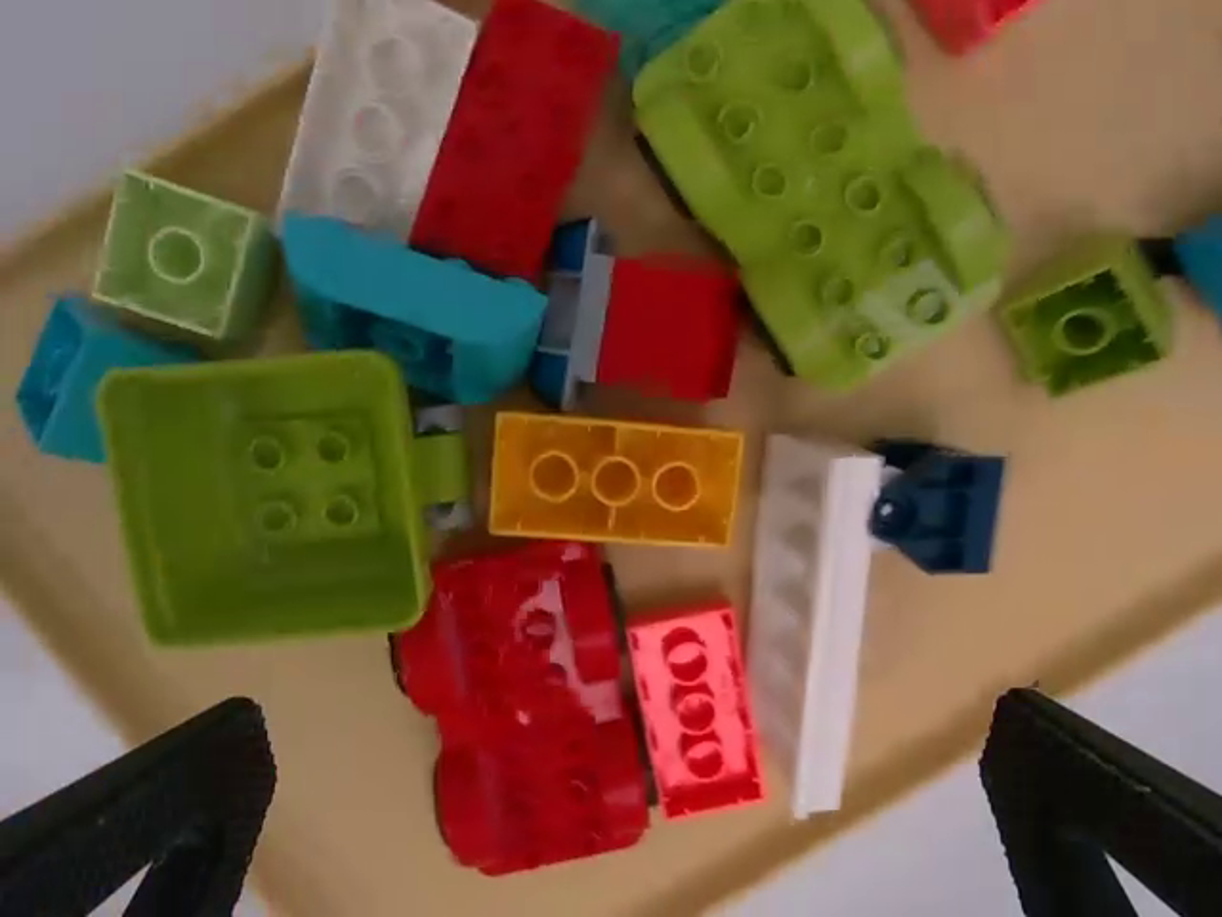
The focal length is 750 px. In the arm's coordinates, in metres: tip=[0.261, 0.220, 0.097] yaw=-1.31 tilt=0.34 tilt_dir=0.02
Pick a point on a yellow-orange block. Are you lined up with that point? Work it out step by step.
Yellow-orange block: pixel (613, 478)
Going straight down, the gripper lands at: (598, 551)
Offset right in the picture ≈ 0.005 m
Offset up in the picture ≈ 0.019 m
Picture right, in the arm's axes = (cos(yaw), sin(yaw)) = (cos(-1.31), sin(-1.31)) = (0.258, -0.966)
Picture up, in the arm's axes = (-sin(yaw), cos(yaw)) = (0.966, 0.258)
Move = offset right × picture right + offset up × picture up = 0.005 × (0.258, -0.966) + 0.019 × (0.966, 0.258) = (0.020, 0.000) m
Target = tip + move = (0.261, 0.220) + (0.020, 0.000) = (0.281, 0.220) m
Distance to move = √(0.020² + 0.000²) = 0.02000 m
Lined up (within 0.02 m)? 0.02000 ≥ 0.02, so no
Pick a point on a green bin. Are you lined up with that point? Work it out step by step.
Green bin: pixel (270, 497)
Going straight down, the gripper lands at: (598, 551)
Offset right in the picture ≈ -0.079 m
Offset up in the picture ≈ 0.017 m
Picture right, in the arm's axes = (cos(yaw), sin(yaw)) = (cos(-1.31), sin(-1.31)) = (0.258, -0.966)
Picture up, in the arm's axes = (-sin(yaw), cos(yaw)) = (0.966, 0.258)
Move = offset right × picture right + offset up × picture up = -0.079 × (0.258, -0.966) + 0.017 × (0.966, 0.258) = (-0.004, 0.081) m
Target = tip + move = (0.261, 0.220) + (-0.004, 0.081) = (0.257, 0.301) m
Distance to move = √((-0.004)² + 0.081²) = 0.081 m
Lined up (within 0.02 m)? 0.081 ≥ 0.02, so no
